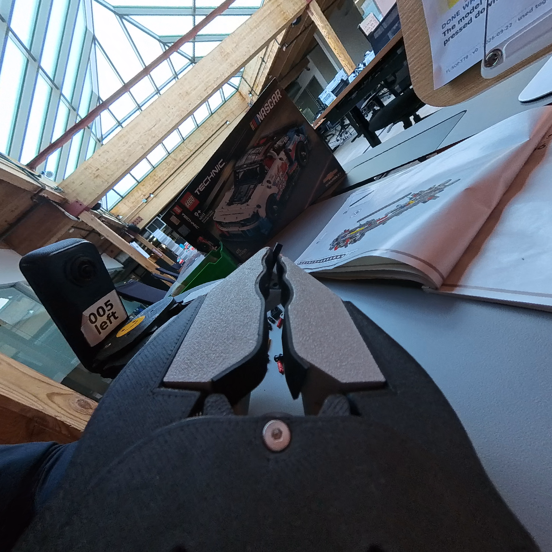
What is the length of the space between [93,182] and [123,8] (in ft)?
11.743

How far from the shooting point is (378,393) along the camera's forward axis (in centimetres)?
6.2

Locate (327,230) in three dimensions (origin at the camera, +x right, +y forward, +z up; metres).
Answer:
(0.091, 0.407, 0.081)

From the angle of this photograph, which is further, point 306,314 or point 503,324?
point 503,324

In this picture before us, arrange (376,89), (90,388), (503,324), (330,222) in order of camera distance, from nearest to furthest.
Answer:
(503,324)
(330,222)
(376,89)
(90,388)

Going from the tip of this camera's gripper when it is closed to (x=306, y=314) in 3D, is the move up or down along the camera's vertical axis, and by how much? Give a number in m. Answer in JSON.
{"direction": "down", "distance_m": 0.029}

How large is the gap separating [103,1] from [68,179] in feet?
11.277

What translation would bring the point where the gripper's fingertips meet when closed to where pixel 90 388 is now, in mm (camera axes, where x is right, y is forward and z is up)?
(-2700, 3228, -1653)

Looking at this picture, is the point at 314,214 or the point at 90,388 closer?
the point at 314,214

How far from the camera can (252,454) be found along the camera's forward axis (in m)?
0.047

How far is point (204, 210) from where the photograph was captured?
653 mm

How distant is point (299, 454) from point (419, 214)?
0.208m

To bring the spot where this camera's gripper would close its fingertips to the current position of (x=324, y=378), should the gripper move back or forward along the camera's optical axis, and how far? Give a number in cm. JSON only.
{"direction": "back", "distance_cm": 8.7}

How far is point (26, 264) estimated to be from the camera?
153 millimetres

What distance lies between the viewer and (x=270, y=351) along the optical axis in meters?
0.276

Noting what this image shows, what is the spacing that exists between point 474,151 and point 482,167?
4.8 centimetres

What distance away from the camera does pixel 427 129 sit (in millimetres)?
400

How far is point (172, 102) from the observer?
186.43 inches

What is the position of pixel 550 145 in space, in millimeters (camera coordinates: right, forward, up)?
(211, 178, 100)

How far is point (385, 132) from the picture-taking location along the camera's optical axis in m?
2.763

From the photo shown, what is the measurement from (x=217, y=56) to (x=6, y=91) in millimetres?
3694

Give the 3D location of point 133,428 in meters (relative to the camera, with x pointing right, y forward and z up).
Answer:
(-0.033, 0.054, -0.036)

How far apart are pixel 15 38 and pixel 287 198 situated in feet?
19.280

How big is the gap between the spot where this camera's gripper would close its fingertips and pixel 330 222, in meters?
0.302

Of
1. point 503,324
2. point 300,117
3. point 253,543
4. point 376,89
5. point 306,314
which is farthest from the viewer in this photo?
point 376,89

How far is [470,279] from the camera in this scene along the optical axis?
153 mm

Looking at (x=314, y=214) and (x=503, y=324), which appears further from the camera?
(x=314, y=214)
